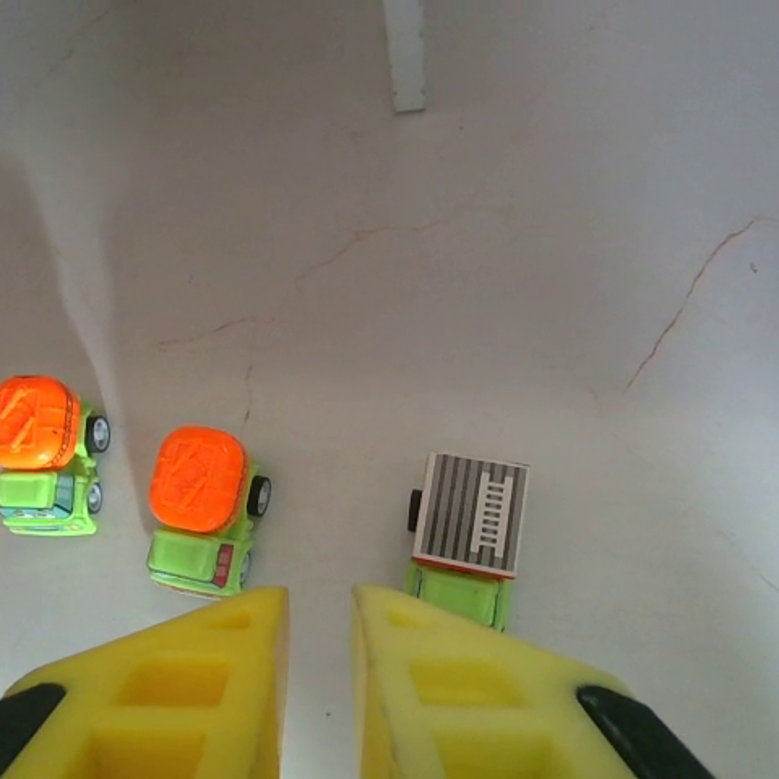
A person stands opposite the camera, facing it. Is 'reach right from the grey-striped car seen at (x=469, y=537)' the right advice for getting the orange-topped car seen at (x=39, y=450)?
yes
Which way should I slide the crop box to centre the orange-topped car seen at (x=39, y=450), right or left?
left
